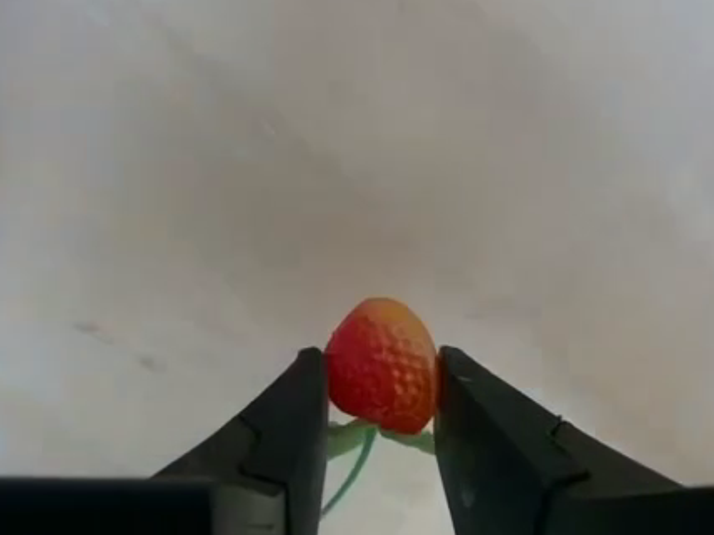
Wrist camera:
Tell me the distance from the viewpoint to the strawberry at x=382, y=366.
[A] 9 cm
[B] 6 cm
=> [A]
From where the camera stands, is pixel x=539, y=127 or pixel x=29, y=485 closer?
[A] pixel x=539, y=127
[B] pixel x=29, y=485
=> [B]
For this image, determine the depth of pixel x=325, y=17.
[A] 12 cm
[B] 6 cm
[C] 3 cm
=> [A]
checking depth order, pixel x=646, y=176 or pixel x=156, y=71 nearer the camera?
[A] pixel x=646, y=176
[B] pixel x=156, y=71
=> [B]
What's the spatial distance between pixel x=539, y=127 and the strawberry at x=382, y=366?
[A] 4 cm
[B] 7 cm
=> [B]
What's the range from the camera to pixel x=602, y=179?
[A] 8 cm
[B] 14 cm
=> [B]
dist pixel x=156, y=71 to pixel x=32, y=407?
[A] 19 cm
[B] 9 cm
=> [B]
